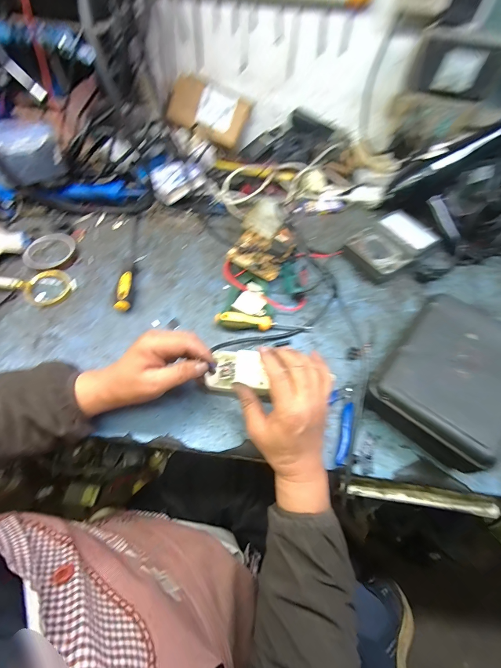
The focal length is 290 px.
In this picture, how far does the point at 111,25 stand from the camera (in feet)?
1.516

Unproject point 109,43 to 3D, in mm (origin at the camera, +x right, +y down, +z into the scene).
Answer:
(-232, -478, 470)

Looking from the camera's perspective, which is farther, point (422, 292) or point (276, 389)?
point (422, 292)

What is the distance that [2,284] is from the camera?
503mm

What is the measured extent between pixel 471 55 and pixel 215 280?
674 millimetres

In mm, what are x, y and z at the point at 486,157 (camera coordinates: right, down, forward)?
(477, -357, 578)

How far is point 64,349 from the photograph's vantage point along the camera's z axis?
0.451 m

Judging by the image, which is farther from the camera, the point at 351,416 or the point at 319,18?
the point at 319,18

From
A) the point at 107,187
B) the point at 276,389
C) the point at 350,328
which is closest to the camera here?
the point at 276,389

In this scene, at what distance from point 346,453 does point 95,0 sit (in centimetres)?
70.8

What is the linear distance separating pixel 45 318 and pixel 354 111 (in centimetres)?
83.9

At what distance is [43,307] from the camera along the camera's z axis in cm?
49.3

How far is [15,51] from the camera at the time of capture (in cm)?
48.0

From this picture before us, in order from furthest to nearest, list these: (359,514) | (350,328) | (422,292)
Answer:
(359,514) > (422,292) > (350,328)

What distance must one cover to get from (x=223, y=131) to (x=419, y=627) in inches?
67.18

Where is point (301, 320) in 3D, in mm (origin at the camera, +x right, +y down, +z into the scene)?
(89, -24, 502)

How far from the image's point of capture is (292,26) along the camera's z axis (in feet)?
2.012

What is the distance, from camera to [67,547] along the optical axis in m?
0.263

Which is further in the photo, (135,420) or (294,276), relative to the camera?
(294,276)

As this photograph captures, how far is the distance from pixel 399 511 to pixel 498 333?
2.922 feet

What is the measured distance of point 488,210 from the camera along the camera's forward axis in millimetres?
550

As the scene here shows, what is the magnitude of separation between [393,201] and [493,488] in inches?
22.65

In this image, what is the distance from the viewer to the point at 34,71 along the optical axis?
0.513 metres
